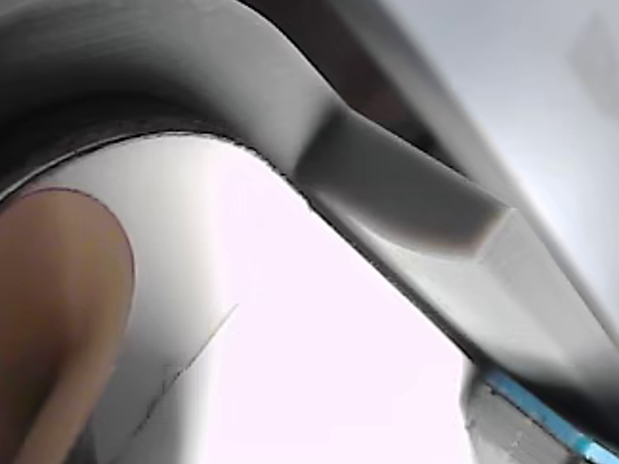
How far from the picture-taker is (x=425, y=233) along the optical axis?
125mm

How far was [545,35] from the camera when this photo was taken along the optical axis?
1.113 ft

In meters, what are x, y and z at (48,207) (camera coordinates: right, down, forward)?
(-0.020, -0.002, 0.102)

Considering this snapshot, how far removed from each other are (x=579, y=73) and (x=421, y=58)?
71mm

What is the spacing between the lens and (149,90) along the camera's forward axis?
11.5cm

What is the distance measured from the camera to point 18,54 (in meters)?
0.103

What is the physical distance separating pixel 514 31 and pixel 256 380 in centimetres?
21.3

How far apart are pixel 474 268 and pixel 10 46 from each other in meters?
0.048

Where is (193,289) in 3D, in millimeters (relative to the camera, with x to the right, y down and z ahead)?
(-11, 5, 121)

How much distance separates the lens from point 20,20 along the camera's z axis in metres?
0.102

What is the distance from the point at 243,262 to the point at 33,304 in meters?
0.024

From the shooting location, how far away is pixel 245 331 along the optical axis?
12.9 centimetres

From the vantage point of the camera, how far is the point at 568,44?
350mm

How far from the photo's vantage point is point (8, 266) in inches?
4.02

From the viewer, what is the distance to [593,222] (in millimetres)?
411

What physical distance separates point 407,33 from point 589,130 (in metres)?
0.099

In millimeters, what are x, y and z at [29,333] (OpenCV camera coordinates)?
(-23, 8, 107)
